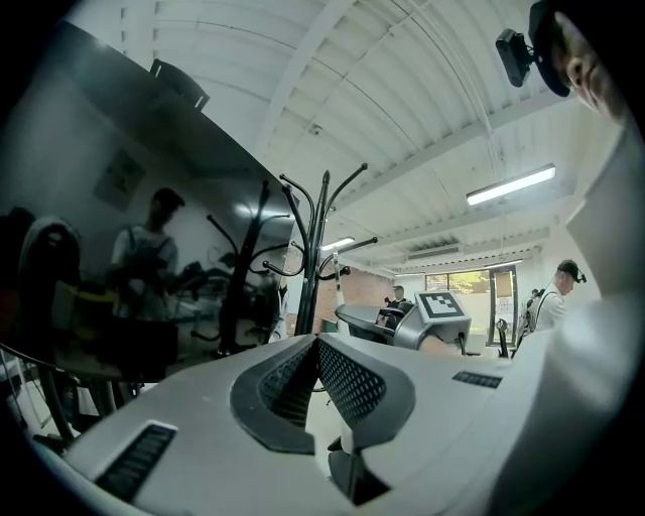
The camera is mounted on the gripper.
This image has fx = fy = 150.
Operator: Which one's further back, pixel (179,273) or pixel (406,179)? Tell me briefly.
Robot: Probably pixel (406,179).
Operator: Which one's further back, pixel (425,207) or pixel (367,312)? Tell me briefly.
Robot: Probably pixel (425,207).
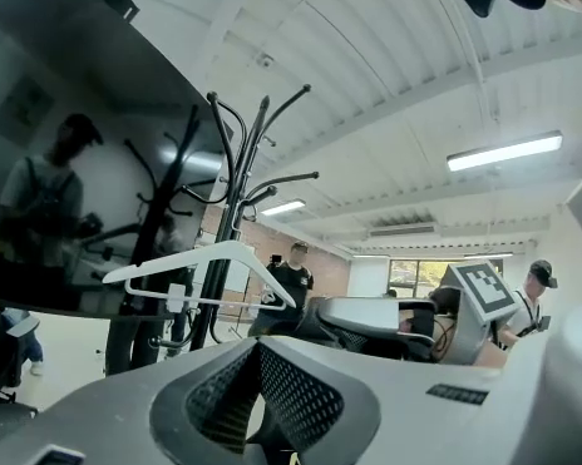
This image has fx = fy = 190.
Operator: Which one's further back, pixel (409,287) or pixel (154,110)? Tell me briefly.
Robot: Probably pixel (409,287).
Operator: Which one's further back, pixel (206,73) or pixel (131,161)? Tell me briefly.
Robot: Probably pixel (206,73).
